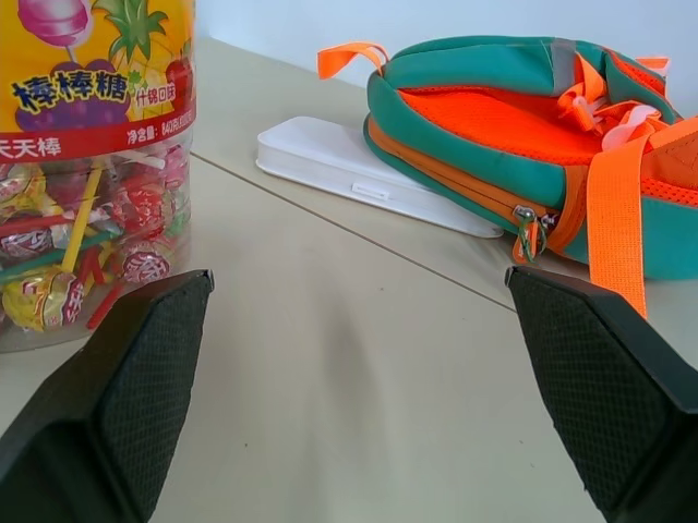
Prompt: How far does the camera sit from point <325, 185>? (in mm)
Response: 305 mm

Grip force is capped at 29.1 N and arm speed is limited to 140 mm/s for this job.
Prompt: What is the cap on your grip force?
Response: 29.1 N

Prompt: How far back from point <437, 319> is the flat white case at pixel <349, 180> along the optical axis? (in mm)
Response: 77 mm

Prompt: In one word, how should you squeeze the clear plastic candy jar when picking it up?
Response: Gently

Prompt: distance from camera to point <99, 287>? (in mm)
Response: 170 mm

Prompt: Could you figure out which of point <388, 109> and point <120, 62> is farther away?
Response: Point <388, 109>

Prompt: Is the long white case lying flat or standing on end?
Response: The long white case is lying flat on the table.

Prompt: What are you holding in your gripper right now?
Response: I'm not holding anything; my gripper is open and empty.

